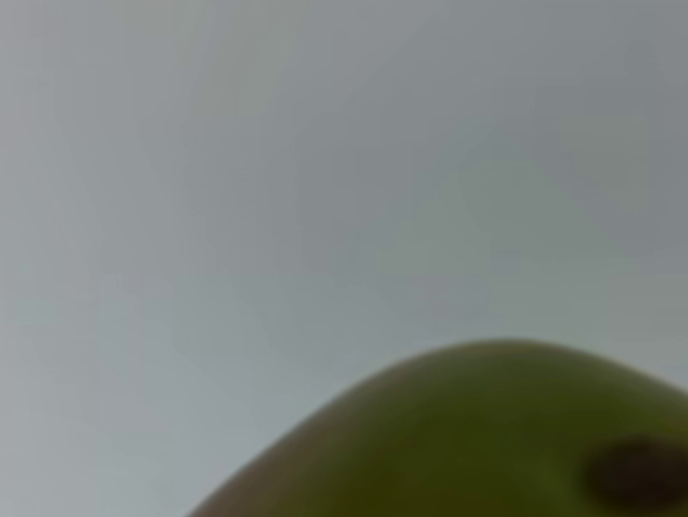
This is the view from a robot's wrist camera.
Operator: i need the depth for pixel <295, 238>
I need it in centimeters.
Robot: 21.9 centimeters
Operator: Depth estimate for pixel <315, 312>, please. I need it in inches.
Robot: 8.7 inches
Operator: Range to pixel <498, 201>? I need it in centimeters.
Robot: 21.2 centimeters
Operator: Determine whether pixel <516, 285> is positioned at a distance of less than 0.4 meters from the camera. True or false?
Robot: True
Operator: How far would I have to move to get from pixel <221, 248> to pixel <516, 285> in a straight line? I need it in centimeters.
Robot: 4.3 centimeters
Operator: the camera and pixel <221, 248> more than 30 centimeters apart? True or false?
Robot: False
